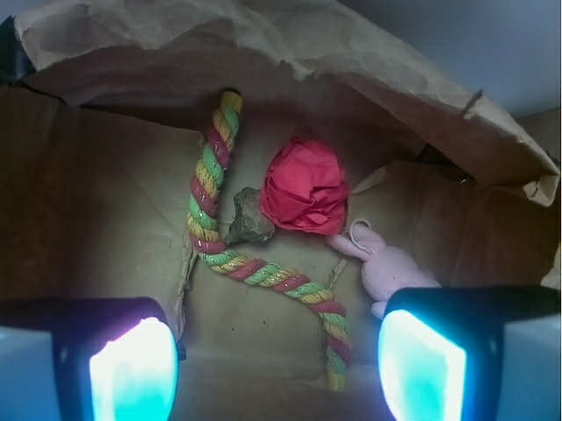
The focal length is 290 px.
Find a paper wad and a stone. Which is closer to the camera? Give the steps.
Paper wad: pixel (306, 186), depth ≈ 14.8 cm
Stone: pixel (250, 220), depth ≈ 17.1 cm
Comparison: 14.8 < 17.1
Closer: paper wad
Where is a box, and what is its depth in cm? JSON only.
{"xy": [97, 211], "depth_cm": 19.0}
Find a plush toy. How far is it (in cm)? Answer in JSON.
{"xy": [386, 268], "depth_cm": 17.7}
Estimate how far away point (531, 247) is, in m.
0.101
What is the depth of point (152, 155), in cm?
18.8
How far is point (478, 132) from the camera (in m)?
0.094
